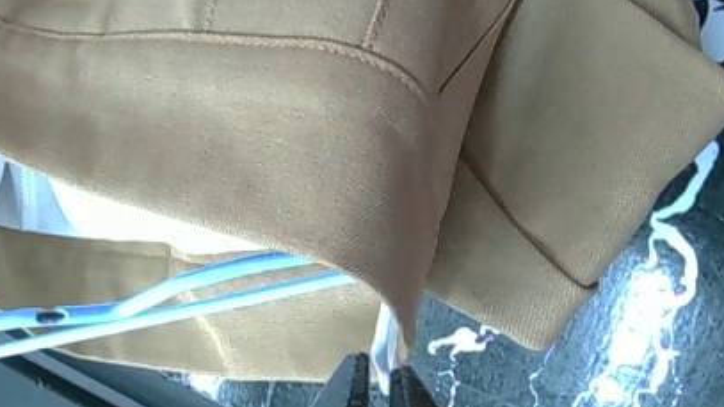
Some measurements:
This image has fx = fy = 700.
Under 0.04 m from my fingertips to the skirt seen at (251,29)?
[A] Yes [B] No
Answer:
[B]
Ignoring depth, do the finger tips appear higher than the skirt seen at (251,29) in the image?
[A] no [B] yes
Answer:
[A]
